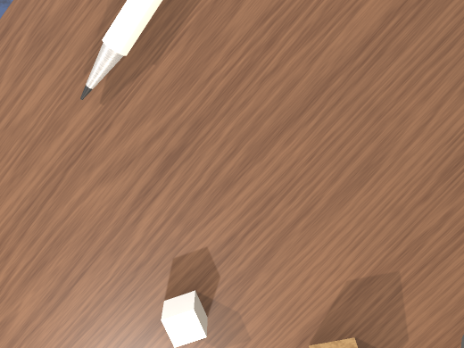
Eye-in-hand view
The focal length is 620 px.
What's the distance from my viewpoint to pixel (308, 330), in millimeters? 443 mm
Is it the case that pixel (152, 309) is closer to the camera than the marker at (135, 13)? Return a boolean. false
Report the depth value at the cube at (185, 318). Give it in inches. 16.2 in
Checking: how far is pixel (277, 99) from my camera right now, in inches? 15.1 in
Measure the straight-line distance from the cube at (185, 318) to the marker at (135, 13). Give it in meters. 0.197 m
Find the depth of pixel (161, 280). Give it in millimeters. 427 mm
